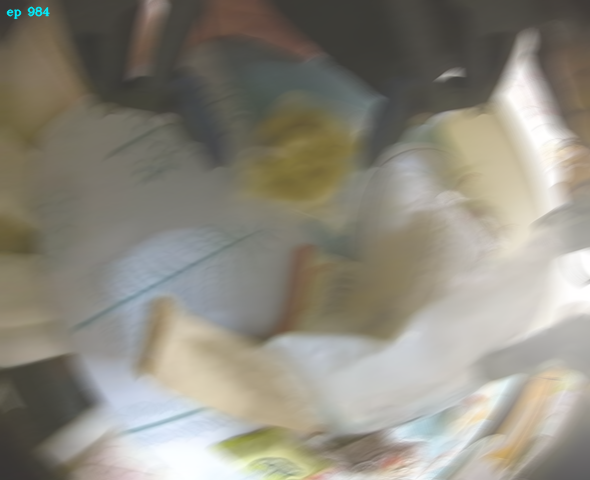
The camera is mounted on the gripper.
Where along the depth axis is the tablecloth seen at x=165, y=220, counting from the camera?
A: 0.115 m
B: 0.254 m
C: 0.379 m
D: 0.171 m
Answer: A
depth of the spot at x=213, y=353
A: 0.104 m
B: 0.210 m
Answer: A
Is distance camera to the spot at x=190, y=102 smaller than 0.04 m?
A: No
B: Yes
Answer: A
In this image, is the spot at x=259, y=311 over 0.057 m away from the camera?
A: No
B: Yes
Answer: B
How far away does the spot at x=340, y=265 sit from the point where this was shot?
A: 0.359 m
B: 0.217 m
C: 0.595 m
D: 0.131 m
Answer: D
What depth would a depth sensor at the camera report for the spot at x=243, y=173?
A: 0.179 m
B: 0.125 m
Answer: B
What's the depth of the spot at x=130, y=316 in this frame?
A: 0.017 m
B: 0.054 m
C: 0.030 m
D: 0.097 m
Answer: D
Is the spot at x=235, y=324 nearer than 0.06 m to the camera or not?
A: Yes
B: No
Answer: B
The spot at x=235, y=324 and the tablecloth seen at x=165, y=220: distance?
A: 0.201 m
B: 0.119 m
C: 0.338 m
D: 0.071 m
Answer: D
